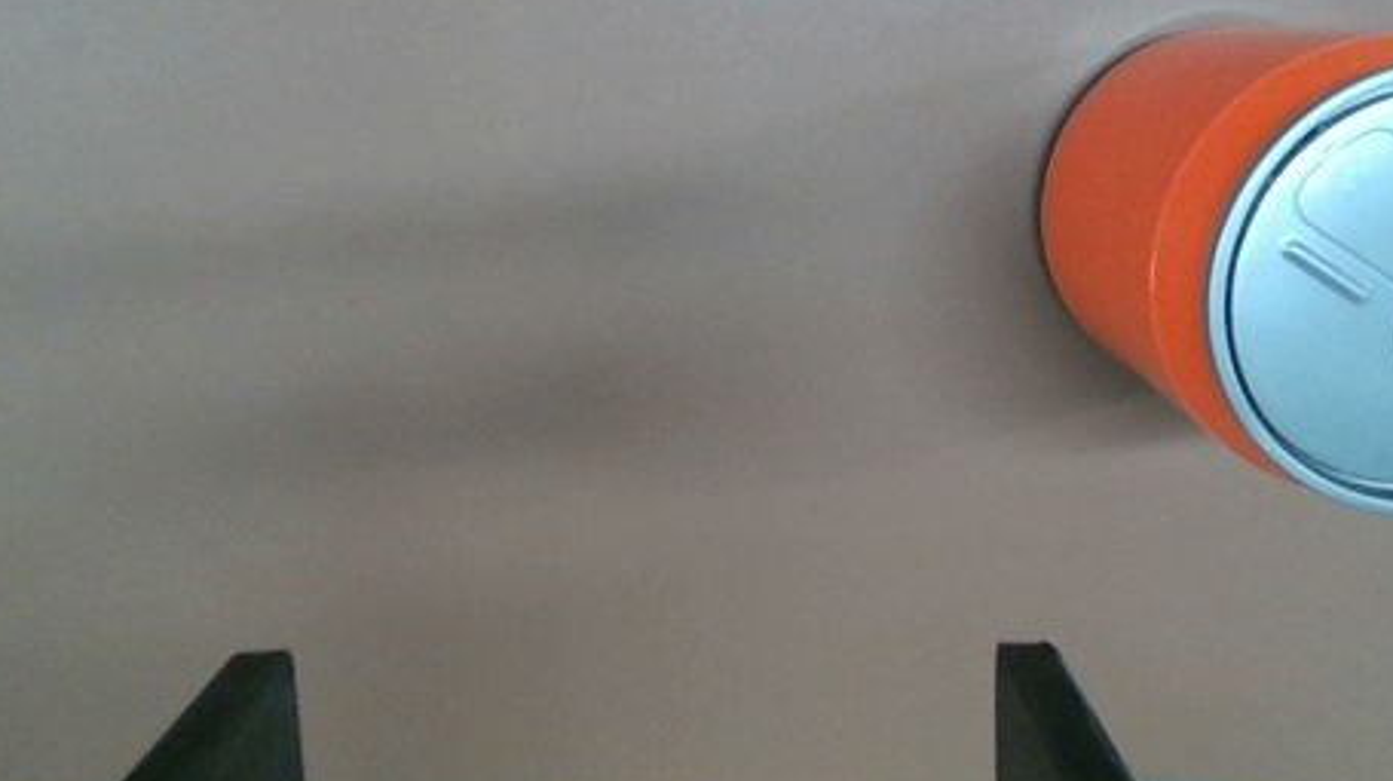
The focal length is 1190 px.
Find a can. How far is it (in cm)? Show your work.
Position in the image: (1382, 255)
Edge pixels: (1350, 501), (1369, 36)
Apparent size = sqrt((1369 - 1350)**2 + (501 - 36)**2) = 465 px
Actual size ~ 16.8 cm
Depth = focal length * actual size / apparent size = 1190 * 16.8 / 465 = 43.0 cm
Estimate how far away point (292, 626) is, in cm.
66.0
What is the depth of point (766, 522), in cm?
64.4
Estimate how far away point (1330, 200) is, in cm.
40.9
